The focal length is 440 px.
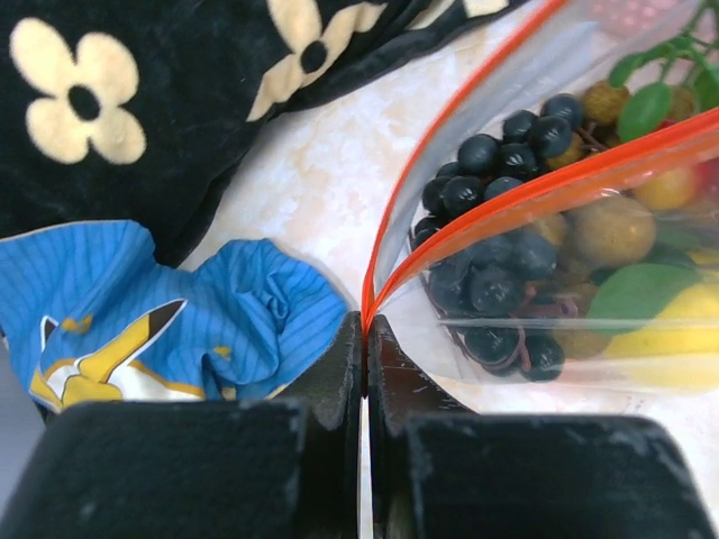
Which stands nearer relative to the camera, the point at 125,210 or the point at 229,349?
the point at 229,349

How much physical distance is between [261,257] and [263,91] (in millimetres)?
150

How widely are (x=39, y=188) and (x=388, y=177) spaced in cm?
29.0

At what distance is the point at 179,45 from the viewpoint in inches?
13.09

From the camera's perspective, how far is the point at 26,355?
38.3 centimetres

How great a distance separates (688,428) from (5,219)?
52.8cm

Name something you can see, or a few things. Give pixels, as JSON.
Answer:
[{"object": "orange-red zipper", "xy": [539, 181]}]

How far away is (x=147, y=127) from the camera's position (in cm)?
35.5

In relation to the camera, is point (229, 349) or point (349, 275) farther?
point (349, 275)

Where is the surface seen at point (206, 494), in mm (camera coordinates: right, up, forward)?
(-11, -16, 30)

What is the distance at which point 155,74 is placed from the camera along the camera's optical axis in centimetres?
33.6

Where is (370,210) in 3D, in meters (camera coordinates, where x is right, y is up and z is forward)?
(0.004, 0.054, 0.398)

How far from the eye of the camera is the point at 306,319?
36.1cm

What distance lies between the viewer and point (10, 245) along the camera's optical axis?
372 mm

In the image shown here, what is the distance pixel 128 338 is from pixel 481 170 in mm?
292

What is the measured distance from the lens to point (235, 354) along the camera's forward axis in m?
0.353

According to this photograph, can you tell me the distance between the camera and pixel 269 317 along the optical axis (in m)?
0.366

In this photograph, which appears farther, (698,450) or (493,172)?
(698,450)
